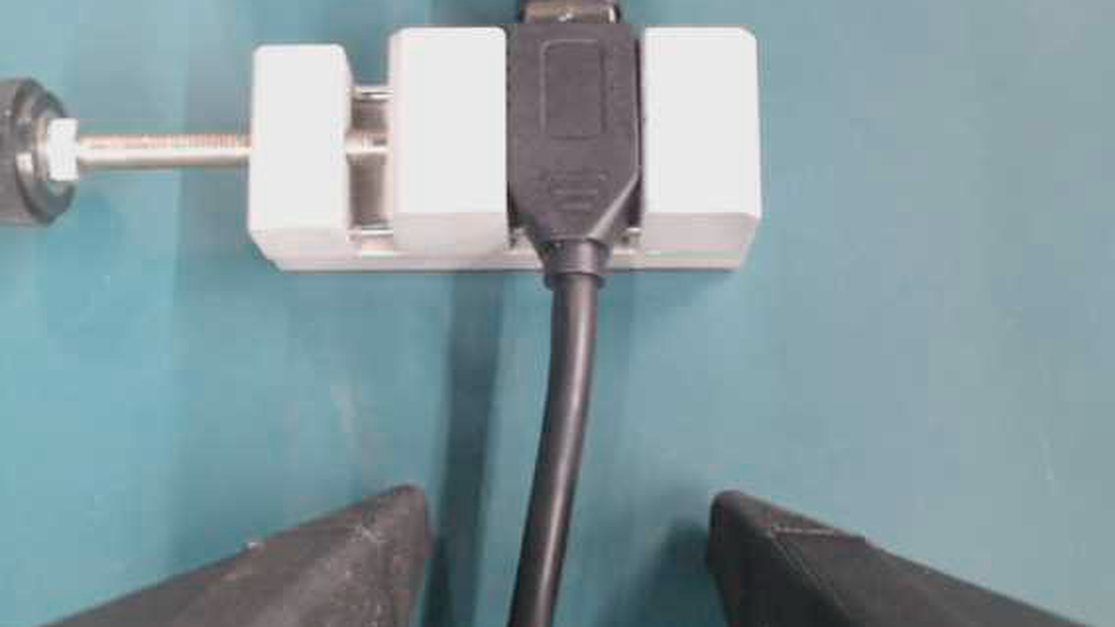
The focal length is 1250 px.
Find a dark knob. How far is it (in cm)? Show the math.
Location: (6, 114)
Edges: (4, 81), (19, 224)
Apparent size = sqrt((19 - 4)^2 + (224 - 81)^2) = 144 px
Actual size ≈ 1.7 cm
Depth = focal length * actual size / apparent size = 1250 * 1.7 / 144 = 14.8 cm
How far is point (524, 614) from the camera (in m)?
0.144
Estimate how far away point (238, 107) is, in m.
0.175
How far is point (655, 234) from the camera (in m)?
0.151
